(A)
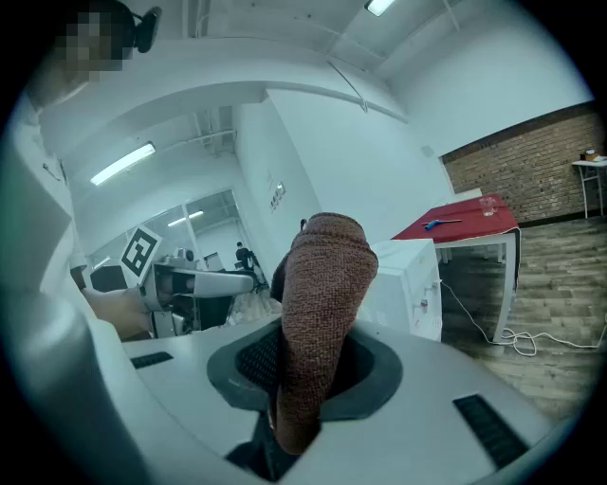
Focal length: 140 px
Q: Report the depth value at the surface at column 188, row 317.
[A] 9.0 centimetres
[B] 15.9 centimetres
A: B
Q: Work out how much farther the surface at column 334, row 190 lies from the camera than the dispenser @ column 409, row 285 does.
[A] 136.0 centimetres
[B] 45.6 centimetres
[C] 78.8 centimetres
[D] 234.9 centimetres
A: B
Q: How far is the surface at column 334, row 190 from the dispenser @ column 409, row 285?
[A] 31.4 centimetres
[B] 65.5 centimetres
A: B
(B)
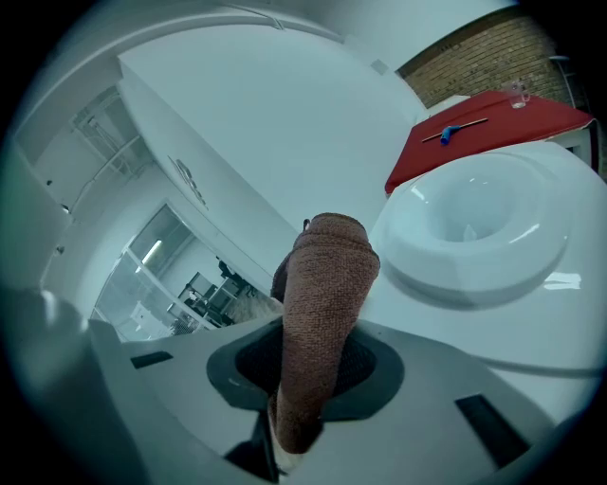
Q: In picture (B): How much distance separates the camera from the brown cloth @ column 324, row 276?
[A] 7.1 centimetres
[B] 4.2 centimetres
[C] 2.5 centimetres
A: A
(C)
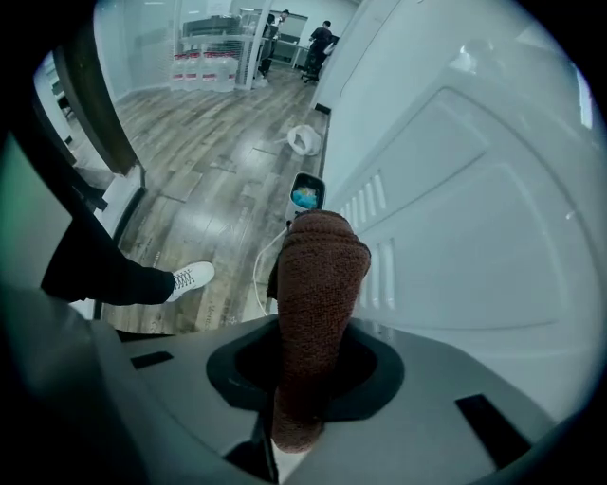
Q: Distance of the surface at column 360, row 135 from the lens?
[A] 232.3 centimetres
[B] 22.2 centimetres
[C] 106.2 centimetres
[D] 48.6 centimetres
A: D
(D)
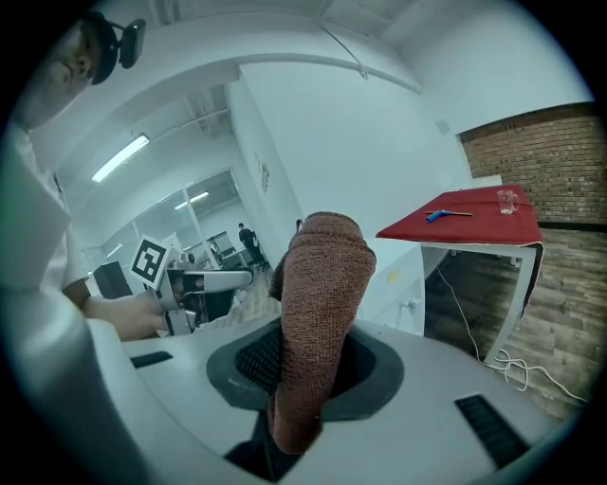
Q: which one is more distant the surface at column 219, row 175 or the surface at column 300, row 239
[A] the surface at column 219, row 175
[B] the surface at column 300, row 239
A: A
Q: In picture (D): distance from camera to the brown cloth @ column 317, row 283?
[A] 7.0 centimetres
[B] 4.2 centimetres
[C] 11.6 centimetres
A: A
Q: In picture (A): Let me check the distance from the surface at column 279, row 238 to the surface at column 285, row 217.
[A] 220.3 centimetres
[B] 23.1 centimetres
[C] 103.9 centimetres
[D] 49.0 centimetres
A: D
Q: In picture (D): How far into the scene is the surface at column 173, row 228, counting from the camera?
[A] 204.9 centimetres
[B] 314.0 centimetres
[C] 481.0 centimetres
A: A
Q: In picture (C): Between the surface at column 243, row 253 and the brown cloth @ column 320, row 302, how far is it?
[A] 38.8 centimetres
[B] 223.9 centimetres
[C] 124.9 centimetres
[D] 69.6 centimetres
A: D
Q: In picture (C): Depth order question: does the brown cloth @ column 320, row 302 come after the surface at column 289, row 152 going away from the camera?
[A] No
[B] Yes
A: A
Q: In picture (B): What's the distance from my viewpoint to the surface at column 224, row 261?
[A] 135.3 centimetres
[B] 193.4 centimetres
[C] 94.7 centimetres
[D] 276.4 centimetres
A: B
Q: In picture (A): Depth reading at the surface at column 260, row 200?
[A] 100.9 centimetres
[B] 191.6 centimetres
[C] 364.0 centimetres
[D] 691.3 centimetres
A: B
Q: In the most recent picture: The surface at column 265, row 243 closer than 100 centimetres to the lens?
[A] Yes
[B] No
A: B
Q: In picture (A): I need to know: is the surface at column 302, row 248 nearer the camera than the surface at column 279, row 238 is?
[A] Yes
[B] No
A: A
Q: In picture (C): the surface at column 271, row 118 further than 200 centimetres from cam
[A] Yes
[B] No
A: B
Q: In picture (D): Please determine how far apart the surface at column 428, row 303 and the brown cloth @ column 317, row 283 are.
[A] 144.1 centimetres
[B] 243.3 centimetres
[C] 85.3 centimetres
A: A
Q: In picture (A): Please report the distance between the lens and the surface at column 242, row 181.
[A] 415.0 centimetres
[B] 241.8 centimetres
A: B
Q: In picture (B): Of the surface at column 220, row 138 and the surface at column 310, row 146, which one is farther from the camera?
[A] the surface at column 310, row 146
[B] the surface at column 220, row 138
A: A
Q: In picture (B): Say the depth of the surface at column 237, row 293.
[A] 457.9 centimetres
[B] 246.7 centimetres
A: A
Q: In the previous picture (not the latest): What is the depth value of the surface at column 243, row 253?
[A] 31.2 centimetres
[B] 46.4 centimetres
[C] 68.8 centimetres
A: C
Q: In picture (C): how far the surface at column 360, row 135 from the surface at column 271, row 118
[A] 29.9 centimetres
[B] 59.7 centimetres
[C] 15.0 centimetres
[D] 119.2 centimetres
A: D
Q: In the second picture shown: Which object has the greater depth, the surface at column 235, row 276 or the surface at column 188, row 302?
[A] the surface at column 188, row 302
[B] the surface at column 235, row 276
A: B
